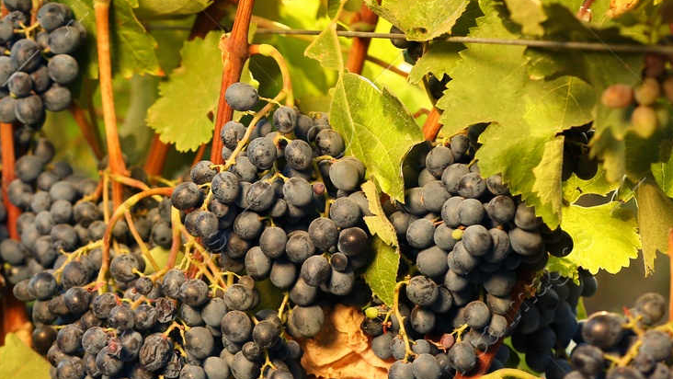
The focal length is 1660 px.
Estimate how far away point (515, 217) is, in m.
0.948
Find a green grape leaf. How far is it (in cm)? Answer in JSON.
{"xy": [511, 109], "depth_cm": 94.2}
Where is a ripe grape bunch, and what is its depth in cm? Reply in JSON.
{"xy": [464, 272], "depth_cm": 95.5}
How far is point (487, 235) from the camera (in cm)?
93.9
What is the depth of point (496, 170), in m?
0.936
